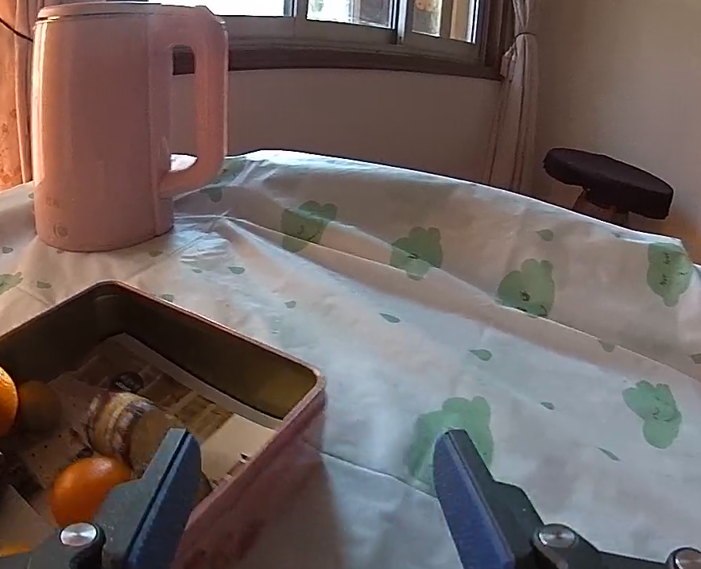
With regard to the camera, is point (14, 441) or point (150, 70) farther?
point (150, 70)

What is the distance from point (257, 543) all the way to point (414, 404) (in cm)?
11.4

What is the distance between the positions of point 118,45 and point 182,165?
0.125m

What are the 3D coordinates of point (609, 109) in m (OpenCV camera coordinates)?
(1.288, -0.872, 2.058)

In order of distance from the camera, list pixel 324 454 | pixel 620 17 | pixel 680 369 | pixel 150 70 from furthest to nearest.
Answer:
pixel 620 17 → pixel 150 70 → pixel 680 369 → pixel 324 454

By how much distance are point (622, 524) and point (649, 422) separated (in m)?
0.089

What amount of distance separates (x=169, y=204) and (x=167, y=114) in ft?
0.274

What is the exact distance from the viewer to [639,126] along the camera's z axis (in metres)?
1.987

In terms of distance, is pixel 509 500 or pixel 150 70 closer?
pixel 509 500

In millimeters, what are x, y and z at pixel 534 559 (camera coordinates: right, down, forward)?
(33, 47, 71)

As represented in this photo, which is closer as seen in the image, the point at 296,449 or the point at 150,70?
the point at 296,449

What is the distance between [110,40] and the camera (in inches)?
12.36

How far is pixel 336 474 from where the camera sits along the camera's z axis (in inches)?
8.21

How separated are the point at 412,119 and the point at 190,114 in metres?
0.928

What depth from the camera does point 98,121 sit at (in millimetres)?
343

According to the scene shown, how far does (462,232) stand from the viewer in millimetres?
387

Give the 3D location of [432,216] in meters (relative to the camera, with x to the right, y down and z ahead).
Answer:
(0.068, -0.056, 0.397)

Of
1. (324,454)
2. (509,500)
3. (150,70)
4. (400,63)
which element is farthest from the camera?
(400,63)

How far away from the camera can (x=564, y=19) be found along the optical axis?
2.039m

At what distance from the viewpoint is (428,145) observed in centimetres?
192.5

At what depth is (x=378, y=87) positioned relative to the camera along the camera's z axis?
5.303 ft

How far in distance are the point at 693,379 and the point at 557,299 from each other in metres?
0.125

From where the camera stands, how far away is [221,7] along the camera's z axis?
118.5 centimetres
